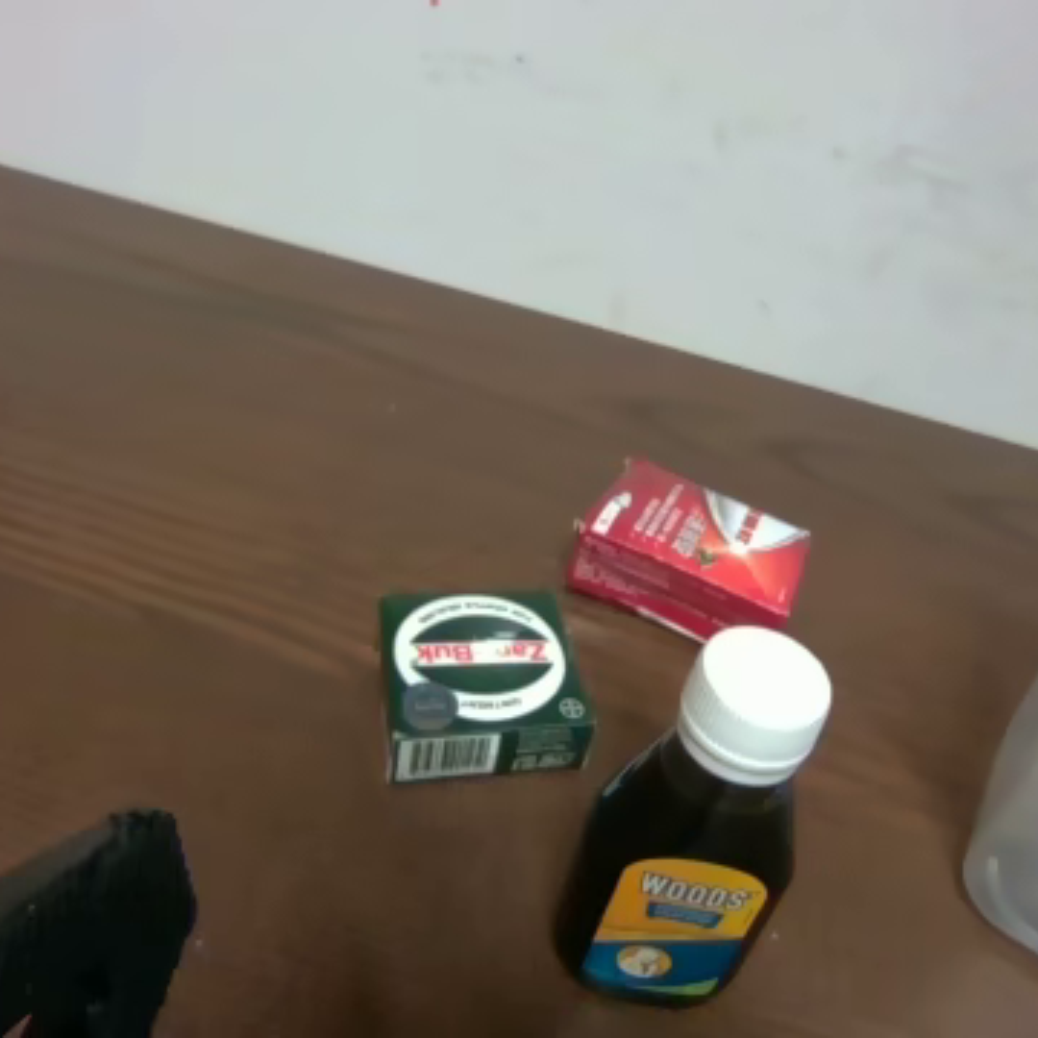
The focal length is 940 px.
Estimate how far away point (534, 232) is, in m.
0.569
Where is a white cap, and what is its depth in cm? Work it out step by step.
Location: (759, 690)
Opposite edges: (718, 776), (787, 637)
Apparent size = √((787 − 718)² + (776 − 637)²) = 155 px
Actual size ≈ 3.4 cm
Depth = focal length × actual size ÷ apparent size = 940 × 3.4 ÷ 155 = 20.6 cm
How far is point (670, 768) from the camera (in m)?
0.208
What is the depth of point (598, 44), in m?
0.504
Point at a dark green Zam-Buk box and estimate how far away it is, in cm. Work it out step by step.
Location: (491, 716)
Opposite edges: (386, 689), (576, 680)
Apparent size = √((576 − 386)² + (689 − 680)²) = 190 px
Actual size ≈ 6.0 cm
Depth = focal length × actual size ÷ apparent size = 940 × 6.0 ÷ 190 = 29.7 cm
